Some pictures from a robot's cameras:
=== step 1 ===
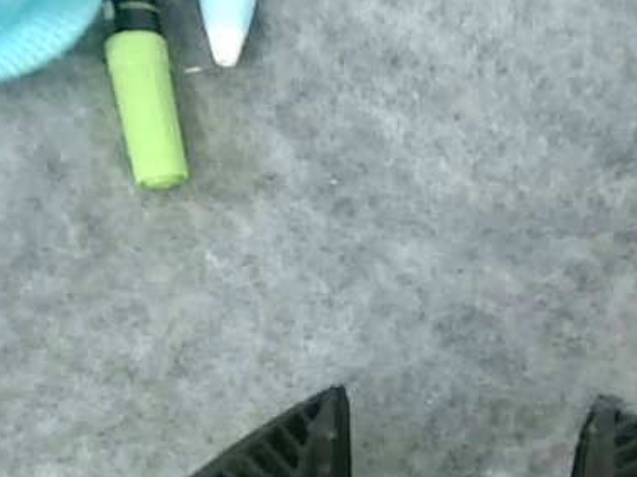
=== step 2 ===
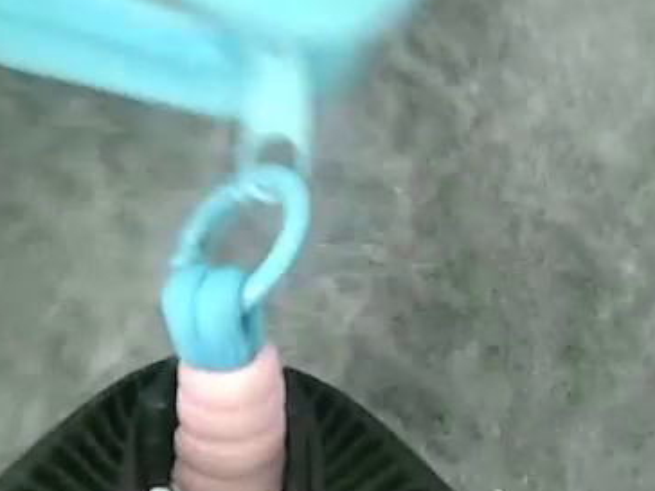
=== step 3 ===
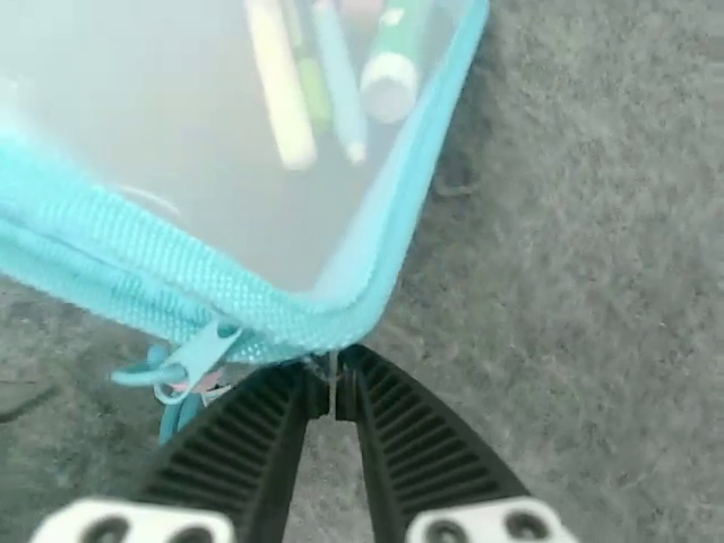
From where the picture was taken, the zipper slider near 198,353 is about 0.102 meters away.
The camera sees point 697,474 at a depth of 0.240 meters.
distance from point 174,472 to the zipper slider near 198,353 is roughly 0.026 meters
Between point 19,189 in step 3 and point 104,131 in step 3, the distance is 0.137 meters.
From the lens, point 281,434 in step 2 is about 0.119 meters away.
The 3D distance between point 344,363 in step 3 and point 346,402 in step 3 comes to 0.009 meters.
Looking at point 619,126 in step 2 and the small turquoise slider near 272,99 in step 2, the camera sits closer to the small turquoise slider near 272,99 in step 2.
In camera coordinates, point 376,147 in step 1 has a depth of 0.143 meters.
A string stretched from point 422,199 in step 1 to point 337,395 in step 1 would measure 0.041 meters.
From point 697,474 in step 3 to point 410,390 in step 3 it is 0.206 meters.
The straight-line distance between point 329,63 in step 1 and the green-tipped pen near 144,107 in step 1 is 0.034 meters.
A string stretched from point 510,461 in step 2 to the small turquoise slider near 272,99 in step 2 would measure 0.123 meters.
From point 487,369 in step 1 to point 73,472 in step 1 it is 0.074 meters.
